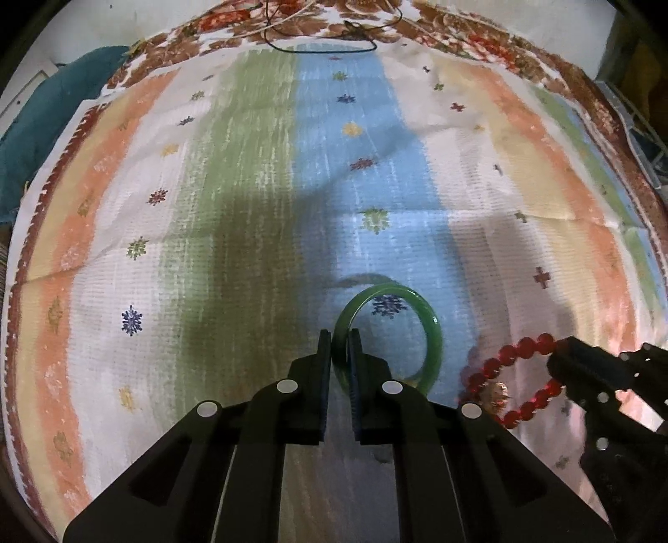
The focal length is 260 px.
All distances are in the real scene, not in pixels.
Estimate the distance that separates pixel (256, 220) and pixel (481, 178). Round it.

~20 cm

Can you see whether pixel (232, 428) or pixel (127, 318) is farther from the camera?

pixel (127, 318)

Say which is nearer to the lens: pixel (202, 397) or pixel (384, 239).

Pixel (202, 397), by the look of it.

